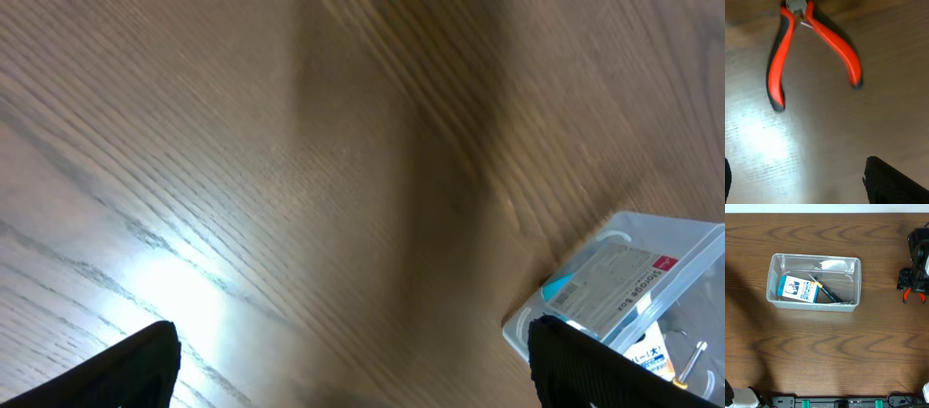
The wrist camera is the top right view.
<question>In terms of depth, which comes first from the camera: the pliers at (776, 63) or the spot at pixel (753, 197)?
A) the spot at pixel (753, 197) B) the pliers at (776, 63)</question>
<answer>B</answer>
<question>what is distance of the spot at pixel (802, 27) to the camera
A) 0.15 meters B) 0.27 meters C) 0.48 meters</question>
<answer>A</answer>
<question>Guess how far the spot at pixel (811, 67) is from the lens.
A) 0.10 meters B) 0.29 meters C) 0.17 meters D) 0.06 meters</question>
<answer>C</answer>
